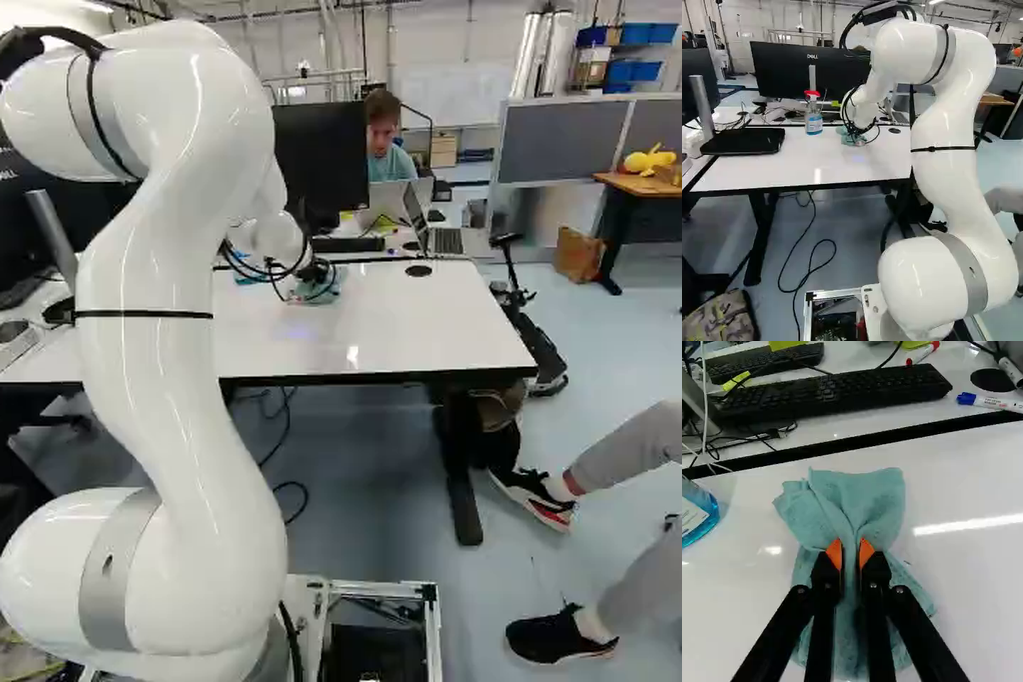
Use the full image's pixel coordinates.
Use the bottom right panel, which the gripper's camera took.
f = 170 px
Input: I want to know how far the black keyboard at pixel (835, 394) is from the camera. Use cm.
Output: 32.1 centimetres.
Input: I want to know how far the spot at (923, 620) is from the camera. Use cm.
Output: 10.0 centimetres.
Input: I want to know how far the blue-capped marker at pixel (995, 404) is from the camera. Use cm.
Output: 29.6 centimetres.
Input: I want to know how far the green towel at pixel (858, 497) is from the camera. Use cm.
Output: 17.8 centimetres.
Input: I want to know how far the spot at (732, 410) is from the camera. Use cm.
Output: 32.0 centimetres.
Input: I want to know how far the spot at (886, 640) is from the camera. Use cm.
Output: 8.9 centimetres.
